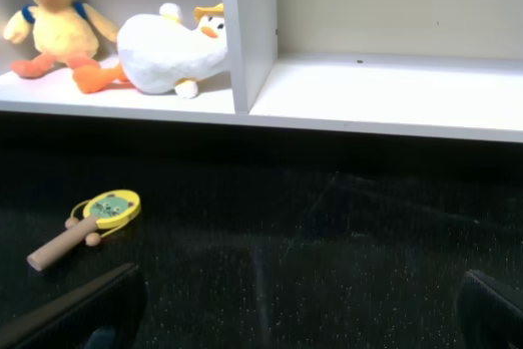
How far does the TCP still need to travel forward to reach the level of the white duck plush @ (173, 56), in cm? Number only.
24.7
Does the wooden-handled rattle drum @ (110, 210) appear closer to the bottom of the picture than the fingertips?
No.
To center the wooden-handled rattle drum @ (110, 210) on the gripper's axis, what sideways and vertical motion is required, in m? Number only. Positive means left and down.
0.189, 0.109
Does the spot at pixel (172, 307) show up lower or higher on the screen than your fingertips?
Lower.
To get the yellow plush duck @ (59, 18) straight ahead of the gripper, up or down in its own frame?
up
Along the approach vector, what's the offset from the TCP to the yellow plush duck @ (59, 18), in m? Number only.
0.334
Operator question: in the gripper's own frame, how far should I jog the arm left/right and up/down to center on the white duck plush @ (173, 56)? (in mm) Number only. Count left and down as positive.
126, -23
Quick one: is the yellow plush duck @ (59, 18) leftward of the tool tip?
Yes.
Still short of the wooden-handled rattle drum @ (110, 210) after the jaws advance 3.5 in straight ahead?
Yes.
